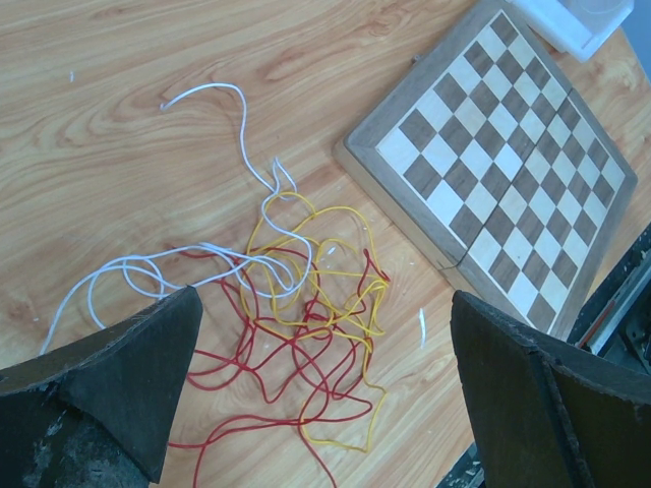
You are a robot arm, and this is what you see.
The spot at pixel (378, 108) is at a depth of 0.371 metres.
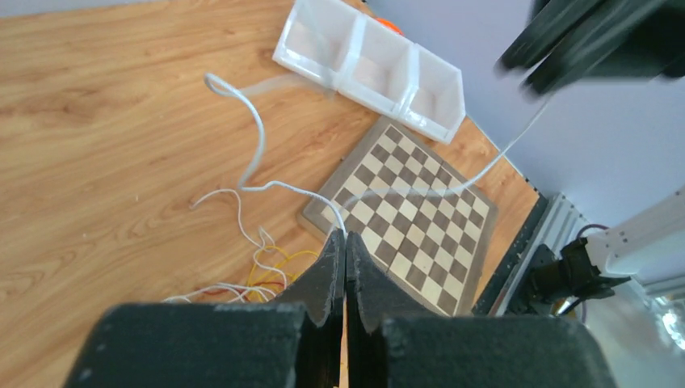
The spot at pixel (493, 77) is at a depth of 0.822 metres.
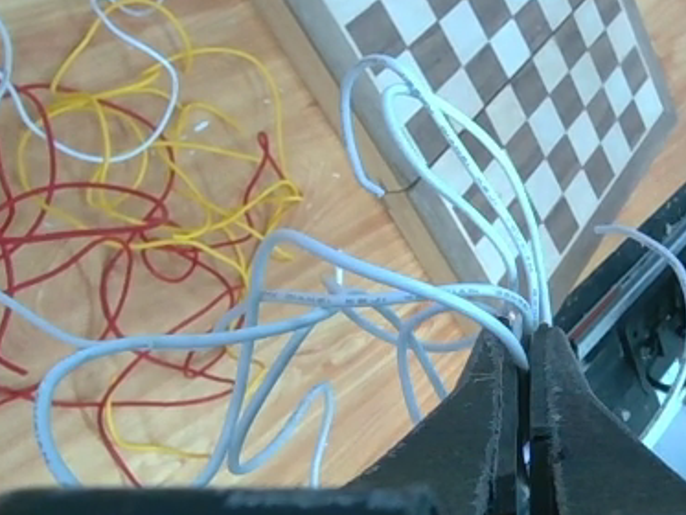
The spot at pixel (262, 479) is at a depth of 0.410 metres.
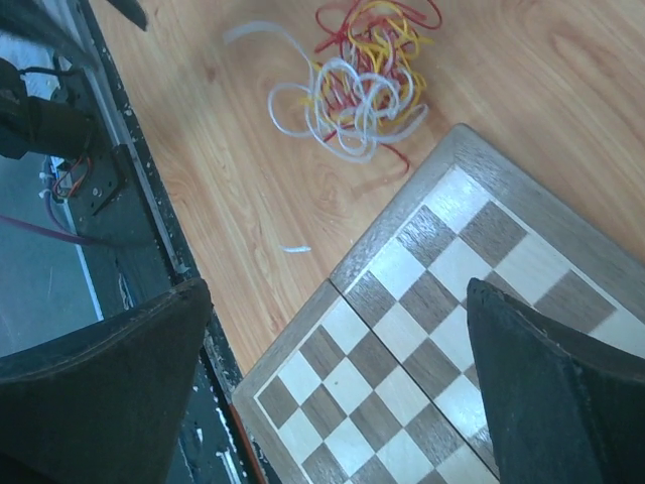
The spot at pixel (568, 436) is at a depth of 0.075 metres.
